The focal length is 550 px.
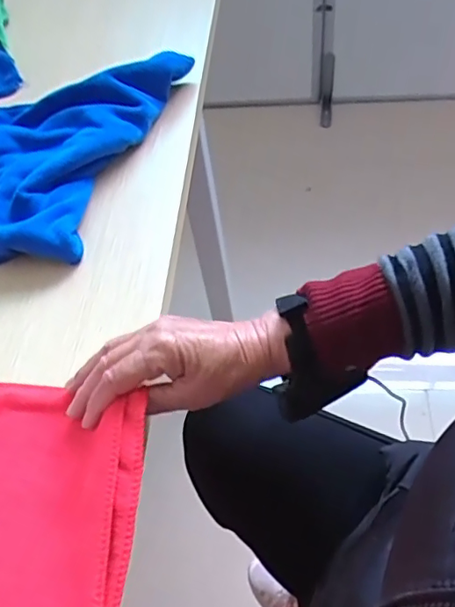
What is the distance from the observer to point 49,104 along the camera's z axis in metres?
0.68

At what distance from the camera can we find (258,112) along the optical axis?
2282 mm

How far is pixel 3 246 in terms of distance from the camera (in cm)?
51.8

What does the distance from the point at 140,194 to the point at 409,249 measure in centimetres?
30.9

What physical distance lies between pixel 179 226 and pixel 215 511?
314mm

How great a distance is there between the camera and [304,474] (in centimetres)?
54.7

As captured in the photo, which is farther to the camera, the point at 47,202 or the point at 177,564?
the point at 177,564

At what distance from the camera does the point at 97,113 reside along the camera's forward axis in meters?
0.62

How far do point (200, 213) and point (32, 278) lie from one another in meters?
0.61

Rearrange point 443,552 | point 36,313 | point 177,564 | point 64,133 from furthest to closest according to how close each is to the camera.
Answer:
point 177,564, point 64,133, point 36,313, point 443,552

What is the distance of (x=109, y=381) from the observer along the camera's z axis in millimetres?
363

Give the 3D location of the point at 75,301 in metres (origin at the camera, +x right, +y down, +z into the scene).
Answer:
(-0.138, -0.001, 0.499)

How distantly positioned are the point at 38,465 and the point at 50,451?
13 millimetres

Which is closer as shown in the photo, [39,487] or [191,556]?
[39,487]

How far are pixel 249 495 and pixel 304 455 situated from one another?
0.08 meters

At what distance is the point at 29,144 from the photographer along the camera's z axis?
2.048ft

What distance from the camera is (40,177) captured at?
56.0 centimetres

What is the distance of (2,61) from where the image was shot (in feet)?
2.60

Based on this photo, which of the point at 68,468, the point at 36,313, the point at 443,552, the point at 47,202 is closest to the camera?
the point at 443,552

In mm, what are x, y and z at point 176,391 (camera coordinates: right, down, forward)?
(-35, 60, 366)

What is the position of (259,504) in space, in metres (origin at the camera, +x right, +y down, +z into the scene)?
(0.034, 0.213, 0.564)

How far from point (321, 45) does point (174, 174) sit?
185.6 cm

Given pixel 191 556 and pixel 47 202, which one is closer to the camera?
pixel 47 202
